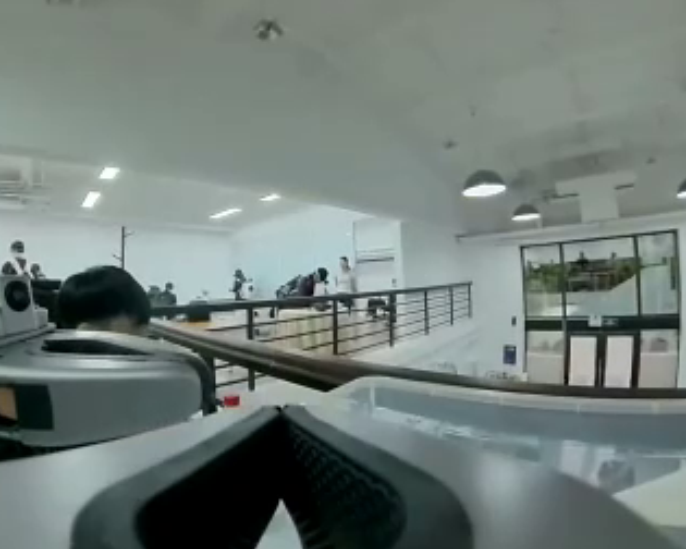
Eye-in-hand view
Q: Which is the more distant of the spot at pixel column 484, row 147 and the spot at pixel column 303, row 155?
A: My answer is the spot at pixel column 484, row 147.
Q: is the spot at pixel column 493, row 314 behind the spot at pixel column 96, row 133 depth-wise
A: yes
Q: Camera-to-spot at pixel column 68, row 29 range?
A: I'd say 1.54 m.
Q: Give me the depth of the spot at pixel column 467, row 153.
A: Roughly 5.31 m.
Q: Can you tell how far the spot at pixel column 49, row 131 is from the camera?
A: Roughly 1.63 m.
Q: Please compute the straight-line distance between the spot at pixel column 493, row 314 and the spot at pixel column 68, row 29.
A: About 8.23 m, straight-line.
